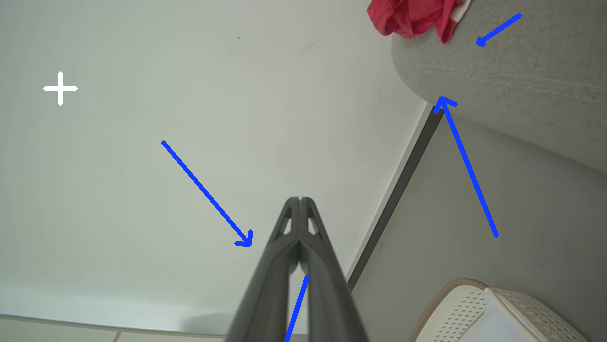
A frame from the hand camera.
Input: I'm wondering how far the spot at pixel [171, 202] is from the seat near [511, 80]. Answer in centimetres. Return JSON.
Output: {"value_cm": 81.6}
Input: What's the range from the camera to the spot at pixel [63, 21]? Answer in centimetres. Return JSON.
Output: {"value_cm": 47.3}
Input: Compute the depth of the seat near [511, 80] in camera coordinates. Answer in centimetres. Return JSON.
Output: {"value_cm": 17.4}
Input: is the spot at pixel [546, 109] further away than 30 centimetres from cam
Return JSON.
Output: {"value": false}
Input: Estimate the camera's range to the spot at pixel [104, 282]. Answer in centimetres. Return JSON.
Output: {"value_cm": 87.7}
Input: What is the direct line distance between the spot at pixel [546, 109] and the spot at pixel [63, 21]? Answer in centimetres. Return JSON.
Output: {"value_cm": 84.4}
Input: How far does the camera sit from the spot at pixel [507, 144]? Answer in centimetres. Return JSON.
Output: {"value_cm": 47.1}
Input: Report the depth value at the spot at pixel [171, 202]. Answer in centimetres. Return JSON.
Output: {"value_cm": 73.1}
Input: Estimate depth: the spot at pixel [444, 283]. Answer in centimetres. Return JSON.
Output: {"value_cm": 57.2}
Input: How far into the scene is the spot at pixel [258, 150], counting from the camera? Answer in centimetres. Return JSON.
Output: {"value_cm": 66.9}
